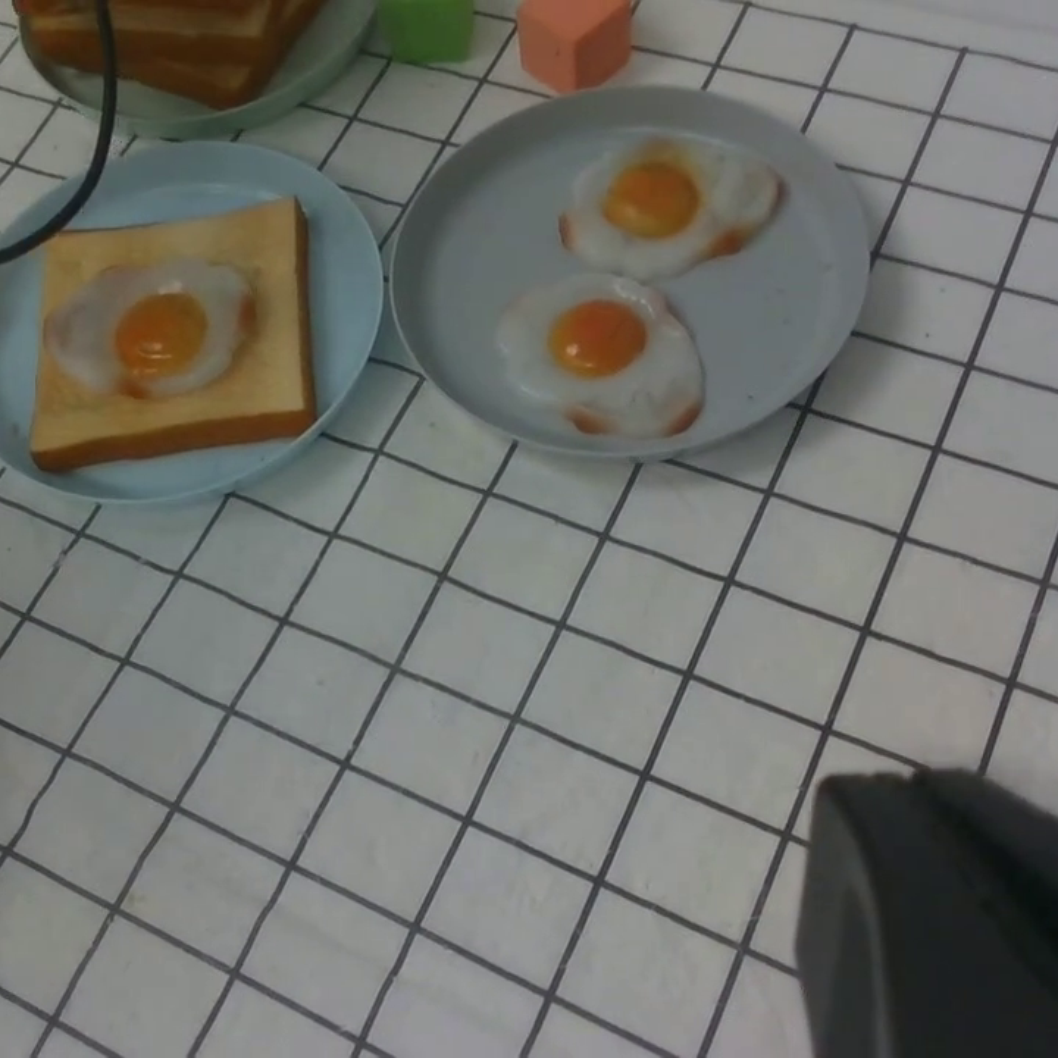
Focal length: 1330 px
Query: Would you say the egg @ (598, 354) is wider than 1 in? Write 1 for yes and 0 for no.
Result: 1
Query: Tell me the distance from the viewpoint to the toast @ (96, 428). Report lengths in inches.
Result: Approximately 21.1 in
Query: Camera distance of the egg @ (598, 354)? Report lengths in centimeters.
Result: Approximately 52.4 cm
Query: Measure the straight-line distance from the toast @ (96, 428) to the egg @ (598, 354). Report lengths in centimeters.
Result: Approximately 20.3 cm
